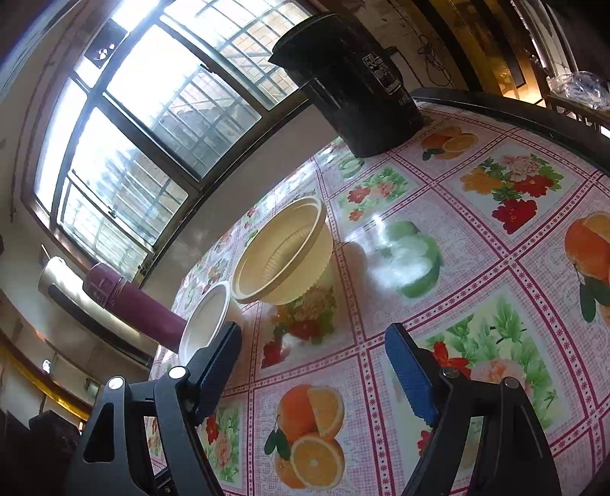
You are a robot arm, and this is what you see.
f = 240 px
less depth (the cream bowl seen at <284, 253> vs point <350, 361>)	point <350, 361>
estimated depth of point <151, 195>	51.3 in
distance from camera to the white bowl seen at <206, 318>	12.4 in
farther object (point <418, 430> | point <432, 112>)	point <432, 112>
